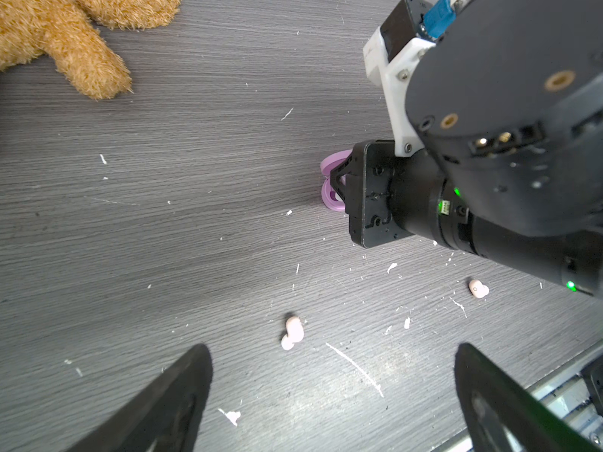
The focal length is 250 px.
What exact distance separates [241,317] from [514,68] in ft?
0.825

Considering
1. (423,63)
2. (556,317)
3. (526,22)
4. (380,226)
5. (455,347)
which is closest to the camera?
(526,22)

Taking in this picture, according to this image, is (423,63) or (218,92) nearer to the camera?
(423,63)

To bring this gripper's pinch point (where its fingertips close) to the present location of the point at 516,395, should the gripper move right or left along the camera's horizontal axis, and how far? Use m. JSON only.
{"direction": "right", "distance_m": 0.046}

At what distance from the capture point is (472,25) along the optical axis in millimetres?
70

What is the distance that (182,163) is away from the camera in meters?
0.272

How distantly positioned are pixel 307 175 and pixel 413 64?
16.3cm

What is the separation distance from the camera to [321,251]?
0.916 ft

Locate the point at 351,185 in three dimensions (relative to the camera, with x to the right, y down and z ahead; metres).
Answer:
(0.035, -0.026, 0.169)

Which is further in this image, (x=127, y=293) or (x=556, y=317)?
(x=556, y=317)

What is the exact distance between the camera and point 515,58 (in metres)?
0.055

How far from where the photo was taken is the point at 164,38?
0.298m

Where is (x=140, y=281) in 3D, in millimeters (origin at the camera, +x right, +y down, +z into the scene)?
(-139, 45, 242)

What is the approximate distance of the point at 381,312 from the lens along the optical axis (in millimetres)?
278

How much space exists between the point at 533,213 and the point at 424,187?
7.7 centimetres

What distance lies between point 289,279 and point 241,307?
0.051m

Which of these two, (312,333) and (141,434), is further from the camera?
(312,333)

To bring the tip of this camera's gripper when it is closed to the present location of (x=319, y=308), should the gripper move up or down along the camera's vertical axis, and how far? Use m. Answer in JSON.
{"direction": "down", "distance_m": 0.032}

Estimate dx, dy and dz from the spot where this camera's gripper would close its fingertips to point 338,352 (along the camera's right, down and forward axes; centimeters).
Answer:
(2.9, 7.3, 16.4)

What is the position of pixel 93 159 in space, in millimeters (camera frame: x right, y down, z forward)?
(-190, -59, 256)

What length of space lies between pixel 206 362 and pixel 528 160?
0.391 feet

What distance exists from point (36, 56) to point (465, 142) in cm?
37.9

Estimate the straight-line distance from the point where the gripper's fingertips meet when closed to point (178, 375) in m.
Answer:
0.049

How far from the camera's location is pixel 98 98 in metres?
0.255

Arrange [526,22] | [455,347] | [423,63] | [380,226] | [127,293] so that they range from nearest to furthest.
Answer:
[526,22]
[423,63]
[380,226]
[127,293]
[455,347]

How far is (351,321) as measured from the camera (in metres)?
0.269

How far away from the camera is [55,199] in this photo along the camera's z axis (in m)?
0.243
